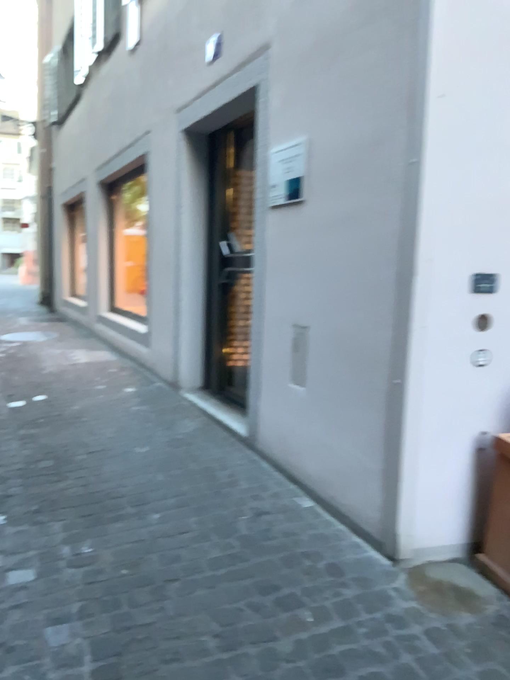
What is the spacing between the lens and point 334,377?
2.63 meters

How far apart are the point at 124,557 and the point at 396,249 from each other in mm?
1606

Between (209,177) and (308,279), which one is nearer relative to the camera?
(308,279)

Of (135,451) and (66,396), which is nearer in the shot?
(135,451)

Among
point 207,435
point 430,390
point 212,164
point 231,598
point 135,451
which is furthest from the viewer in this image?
point 212,164

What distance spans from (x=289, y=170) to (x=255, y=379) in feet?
4.01

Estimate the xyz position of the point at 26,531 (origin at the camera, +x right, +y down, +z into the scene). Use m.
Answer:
(-0.97, 0.85, 2.44)

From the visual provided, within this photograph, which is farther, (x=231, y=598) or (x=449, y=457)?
(x=449, y=457)

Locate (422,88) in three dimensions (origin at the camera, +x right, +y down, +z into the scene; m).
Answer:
(0.60, -0.87, 2.03)

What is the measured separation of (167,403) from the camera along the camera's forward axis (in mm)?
4359

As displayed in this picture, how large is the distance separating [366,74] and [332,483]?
5.87 feet

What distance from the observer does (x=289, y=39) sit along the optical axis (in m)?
2.91

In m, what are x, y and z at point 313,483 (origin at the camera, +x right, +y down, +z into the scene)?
(0.29, 0.74, 2.78)

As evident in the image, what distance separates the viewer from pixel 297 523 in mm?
2535

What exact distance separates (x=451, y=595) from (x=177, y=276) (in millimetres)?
3222

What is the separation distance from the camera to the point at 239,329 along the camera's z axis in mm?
4352

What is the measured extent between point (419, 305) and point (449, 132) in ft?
2.08

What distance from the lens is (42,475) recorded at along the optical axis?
3010 millimetres

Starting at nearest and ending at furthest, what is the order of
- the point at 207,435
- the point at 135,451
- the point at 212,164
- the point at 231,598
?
the point at 231,598, the point at 135,451, the point at 207,435, the point at 212,164

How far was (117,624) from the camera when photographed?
1.87 meters

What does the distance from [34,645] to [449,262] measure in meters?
1.92

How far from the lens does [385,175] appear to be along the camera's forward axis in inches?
89.4

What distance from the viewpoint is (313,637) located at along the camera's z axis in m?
1.82
